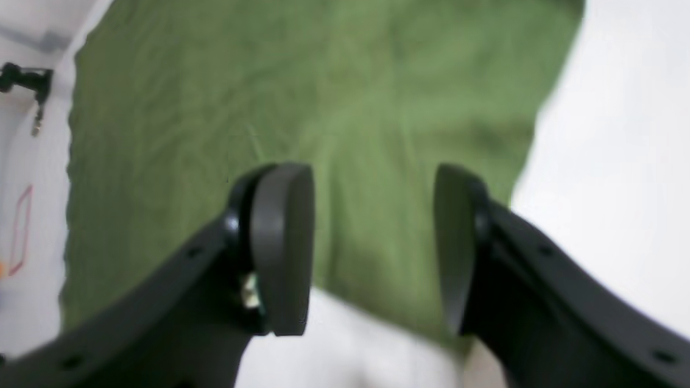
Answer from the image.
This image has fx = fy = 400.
Given point x=1, y=47 and point x=487, y=129, the farther one from the lens is point x=1, y=47.
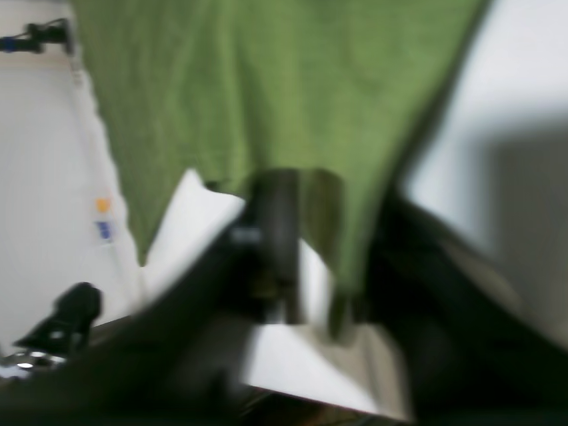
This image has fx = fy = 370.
Given point x=138, y=110 and point x=99, y=215, the farther one from the lens is point x=99, y=215.
